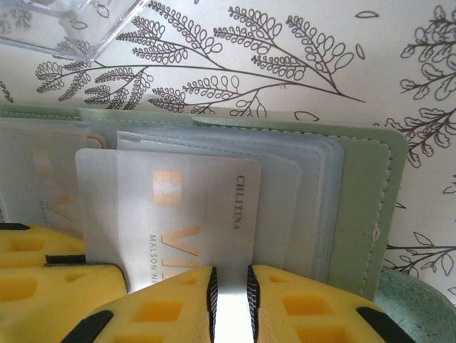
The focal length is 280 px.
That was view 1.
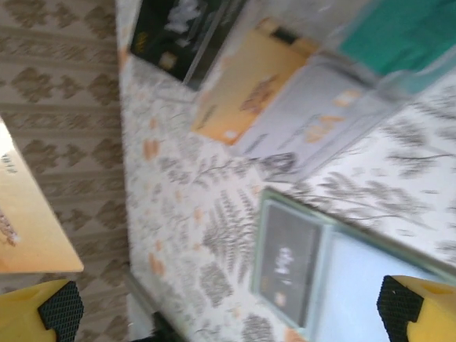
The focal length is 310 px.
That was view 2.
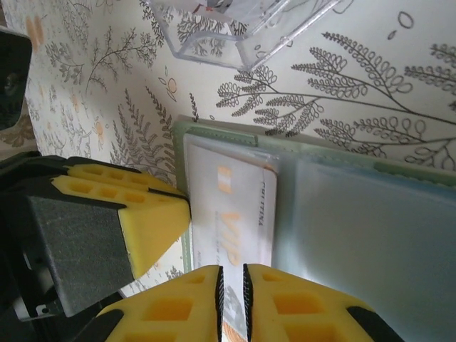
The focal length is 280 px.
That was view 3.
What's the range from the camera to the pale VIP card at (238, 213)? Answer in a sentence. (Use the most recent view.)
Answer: It's roughly 12.2 centimeters from the lens.
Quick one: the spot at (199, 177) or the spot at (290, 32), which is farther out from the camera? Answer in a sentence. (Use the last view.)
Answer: That would be the spot at (199, 177).
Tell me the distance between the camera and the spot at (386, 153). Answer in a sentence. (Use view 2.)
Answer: That's 17.7 centimeters.
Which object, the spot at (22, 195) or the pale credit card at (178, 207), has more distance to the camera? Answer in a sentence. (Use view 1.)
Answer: The spot at (22, 195), it's more distant.
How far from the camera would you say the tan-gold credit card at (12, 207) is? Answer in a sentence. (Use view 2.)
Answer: I'd estimate 11.9 centimeters.
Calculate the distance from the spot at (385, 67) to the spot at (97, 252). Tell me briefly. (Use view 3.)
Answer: Looks like 12.4 centimeters.
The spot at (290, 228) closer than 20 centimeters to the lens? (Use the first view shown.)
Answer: Yes
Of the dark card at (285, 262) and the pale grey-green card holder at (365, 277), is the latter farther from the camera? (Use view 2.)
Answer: No
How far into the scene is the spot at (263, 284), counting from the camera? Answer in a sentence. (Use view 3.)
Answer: Its depth is about 7.5 centimeters.
